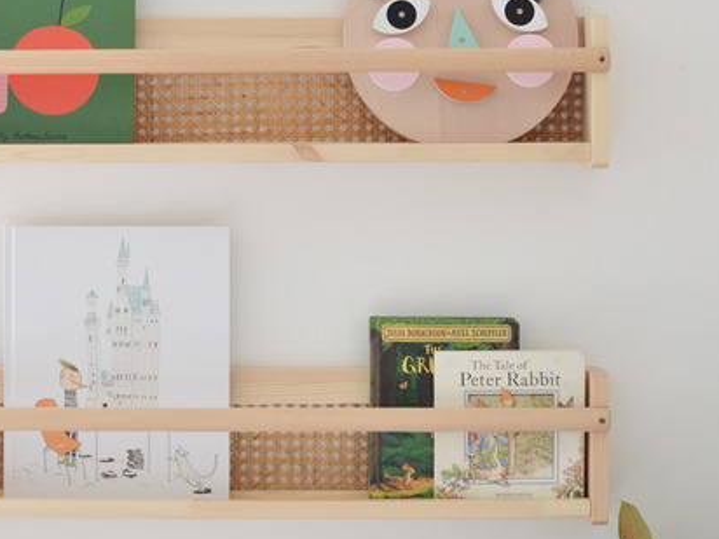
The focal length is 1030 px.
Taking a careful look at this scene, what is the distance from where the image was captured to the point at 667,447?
1414 millimetres

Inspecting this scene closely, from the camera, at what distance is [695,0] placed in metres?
1.40

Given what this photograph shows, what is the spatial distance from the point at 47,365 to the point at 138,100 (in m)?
0.37

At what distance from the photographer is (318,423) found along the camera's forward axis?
128 centimetres

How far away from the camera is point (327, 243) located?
1379 millimetres

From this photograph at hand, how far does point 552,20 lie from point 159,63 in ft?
1.67

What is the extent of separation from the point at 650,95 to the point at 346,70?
42cm

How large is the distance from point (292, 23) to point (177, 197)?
0.27 m

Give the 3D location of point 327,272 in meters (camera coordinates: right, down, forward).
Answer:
(-0.04, 0.00, 1.38)

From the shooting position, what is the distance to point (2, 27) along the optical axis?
131 centimetres

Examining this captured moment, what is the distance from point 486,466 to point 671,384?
28cm

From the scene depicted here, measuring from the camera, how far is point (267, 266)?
137 cm

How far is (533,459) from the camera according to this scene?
134cm

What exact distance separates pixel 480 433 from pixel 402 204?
1.04ft

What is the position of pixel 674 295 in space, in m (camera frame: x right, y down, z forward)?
(0.42, 0.04, 1.41)

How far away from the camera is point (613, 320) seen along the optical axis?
1403 mm

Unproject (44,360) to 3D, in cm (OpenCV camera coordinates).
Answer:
(-41, 12, 132)

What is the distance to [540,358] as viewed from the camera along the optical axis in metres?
1.34
